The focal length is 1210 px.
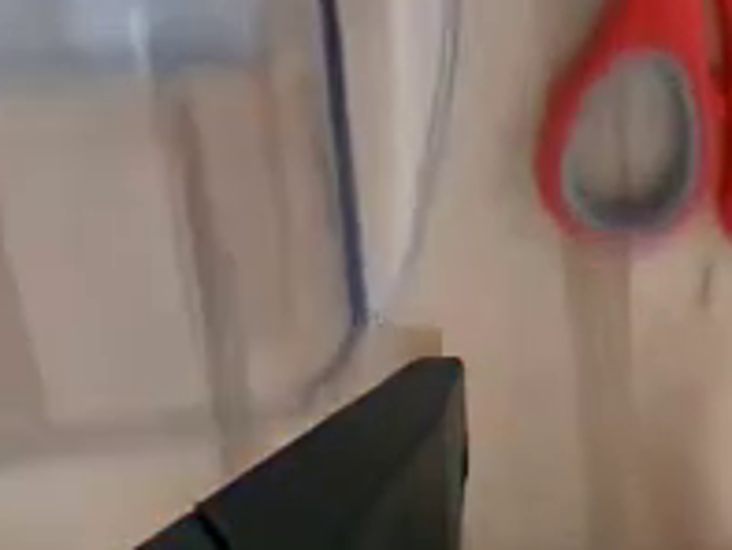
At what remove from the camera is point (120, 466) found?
0.29 metres

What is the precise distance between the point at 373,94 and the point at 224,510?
18.1cm

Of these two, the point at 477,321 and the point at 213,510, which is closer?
the point at 213,510

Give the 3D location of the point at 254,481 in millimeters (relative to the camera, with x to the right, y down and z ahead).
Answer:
(-7, 14, 84)

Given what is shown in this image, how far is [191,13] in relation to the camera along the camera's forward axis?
24.5 centimetres

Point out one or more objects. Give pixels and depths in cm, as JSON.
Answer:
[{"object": "red-handled scissors", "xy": [696, 16], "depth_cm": 23.7}]

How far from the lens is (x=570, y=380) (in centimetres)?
28.6

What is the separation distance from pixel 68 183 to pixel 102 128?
0.047 feet

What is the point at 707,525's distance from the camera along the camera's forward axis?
0.31 m

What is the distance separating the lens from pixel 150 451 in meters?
0.29

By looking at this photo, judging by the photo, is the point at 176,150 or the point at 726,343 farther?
the point at 726,343

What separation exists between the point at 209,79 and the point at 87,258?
4.8 cm

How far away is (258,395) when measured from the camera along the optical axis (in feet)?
0.94

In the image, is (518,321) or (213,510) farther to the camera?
(518,321)

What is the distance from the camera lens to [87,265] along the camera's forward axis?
0.27 m

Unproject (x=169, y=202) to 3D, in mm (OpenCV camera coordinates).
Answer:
(-39, -15, 264)

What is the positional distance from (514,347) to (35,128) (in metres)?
0.11

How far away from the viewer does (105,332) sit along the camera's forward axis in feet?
0.91
